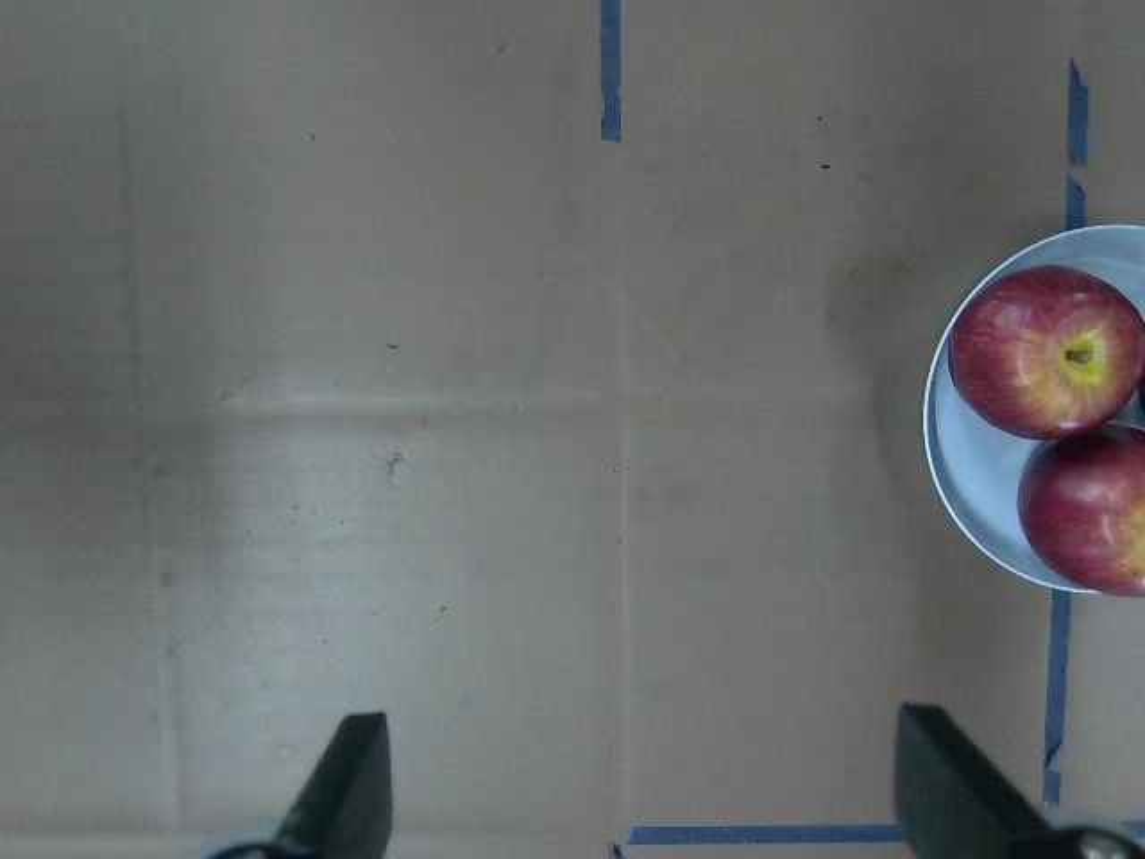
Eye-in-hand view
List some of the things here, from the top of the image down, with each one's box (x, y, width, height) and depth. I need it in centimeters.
1. blue tape strip: [599, 0, 24, 141]; 41.6 cm
2. blue tape strip: [1068, 59, 20, 106]; 41.7 cm
3. blue tape strip: [1064, 175, 22, 56]; 42.1 cm
4. white bowl: [923, 225, 222, 367]; 42.6 cm
5. red apple: [950, 265, 195, 173]; 35.9 cm
6. red apple: [1018, 424, 127, 172]; 38.0 cm
7. blue tape strip: [1043, 591, 29, 214]; 44.2 cm

